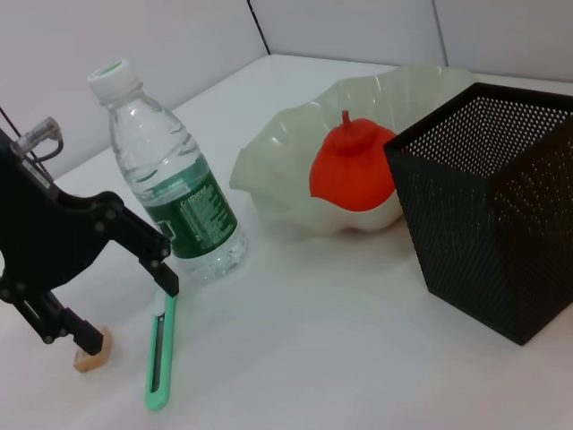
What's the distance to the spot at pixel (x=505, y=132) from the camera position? 12.1 in.
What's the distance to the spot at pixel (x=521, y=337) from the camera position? 11.2 in.
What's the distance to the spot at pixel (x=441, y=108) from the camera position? 11.8 in.
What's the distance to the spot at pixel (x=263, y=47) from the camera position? 35.8 in.
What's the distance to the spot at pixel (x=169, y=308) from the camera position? 16.6 in.
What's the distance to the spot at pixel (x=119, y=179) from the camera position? 27.7 in.
